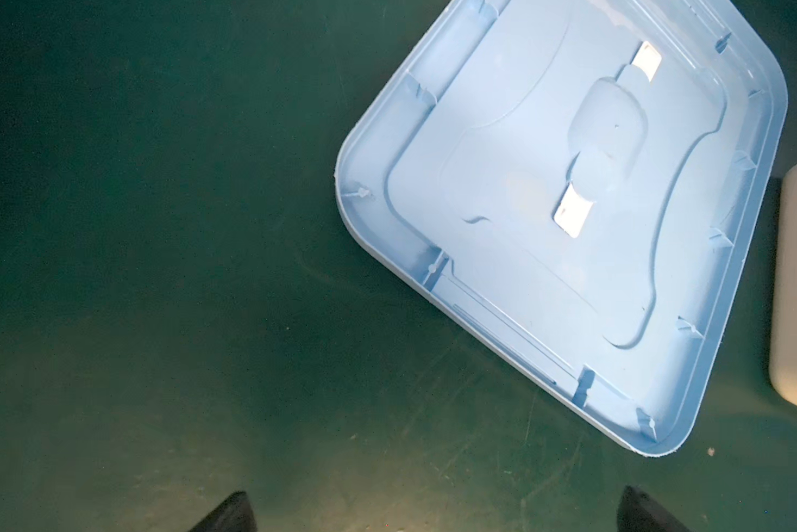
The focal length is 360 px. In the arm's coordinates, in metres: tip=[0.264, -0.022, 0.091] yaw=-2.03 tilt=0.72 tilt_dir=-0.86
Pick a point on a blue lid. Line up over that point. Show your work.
Blue lid: pixel (558, 154)
Where the gripper would land: (372, 444)
Offset right in the image ≈ 0.107 m
Offset up in the image ≈ 0.149 m
Image right, in the arm's axes = (cos(yaw), sin(yaw)) = (cos(-2.03), sin(-2.03)) = (-0.443, -0.896)
Image up, in the arm's axes = (-sin(yaw), cos(yaw)) = (0.896, -0.443)
Move = offset right * image right + offset up * image up = 0.107 * (-0.443, -0.896) + 0.149 * (0.896, -0.443) = (0.086, -0.162) m
Goal = tip + move = (0.264, -0.022) + (0.086, -0.162) = (0.350, -0.184) m
Length of the move = sqrt(0.086^2 + (-0.162)^2) = 0.183 m
Lined up before the move (within 0.02 m)? 0.183 >= 0.02, so no
